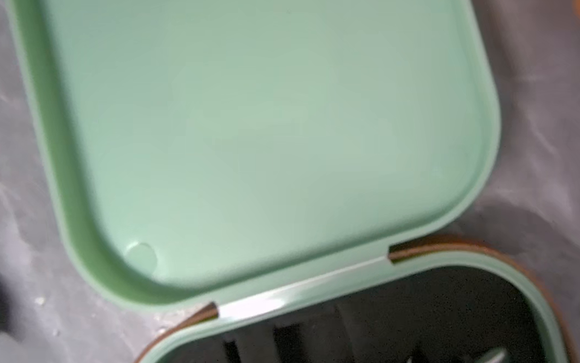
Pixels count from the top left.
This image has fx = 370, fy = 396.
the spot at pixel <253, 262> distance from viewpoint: 11 cm
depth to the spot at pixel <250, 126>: 10 cm
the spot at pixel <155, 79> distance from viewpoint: 11 cm
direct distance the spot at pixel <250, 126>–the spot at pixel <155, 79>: 3 cm
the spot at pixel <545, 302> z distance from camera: 8 cm
